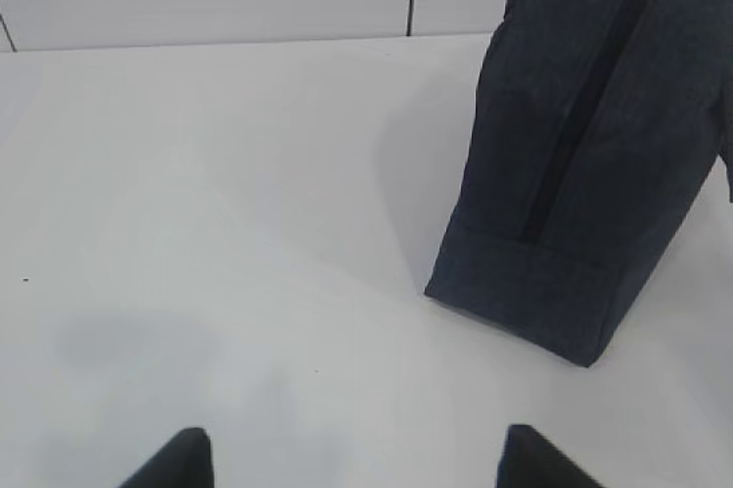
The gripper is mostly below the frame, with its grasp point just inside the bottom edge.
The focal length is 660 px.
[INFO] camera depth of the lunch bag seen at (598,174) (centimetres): 33.2
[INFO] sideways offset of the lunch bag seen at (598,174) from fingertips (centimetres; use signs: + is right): 12.5
